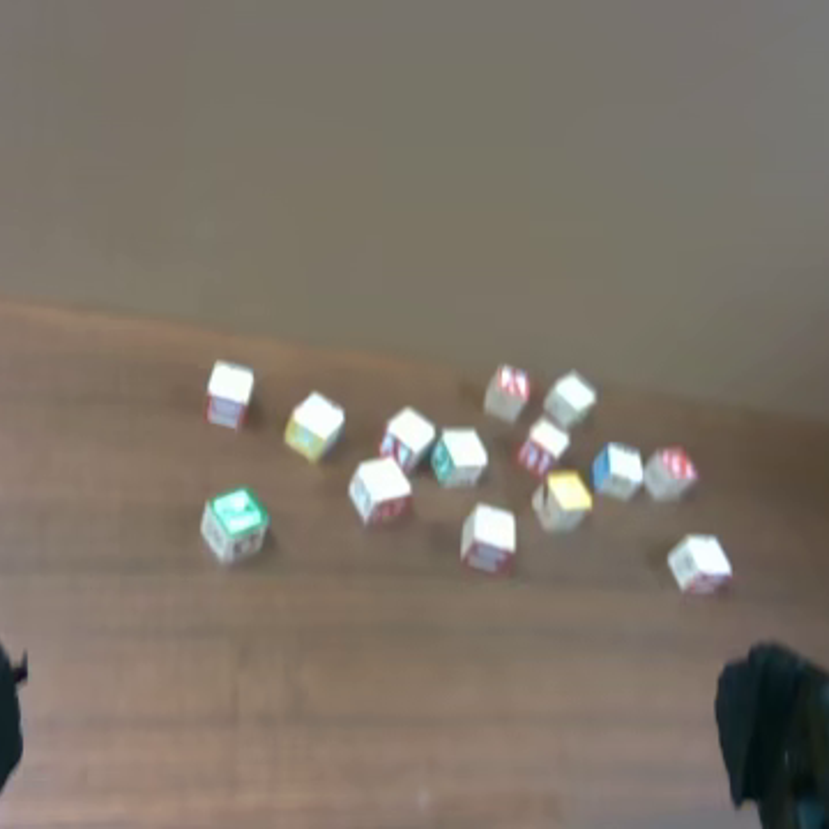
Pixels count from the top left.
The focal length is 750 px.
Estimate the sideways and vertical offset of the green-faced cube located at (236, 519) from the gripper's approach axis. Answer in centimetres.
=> Move 9.2 cm to the left and 19.0 cm down.
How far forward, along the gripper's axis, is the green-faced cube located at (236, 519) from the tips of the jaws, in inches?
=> Still 12.5 in.
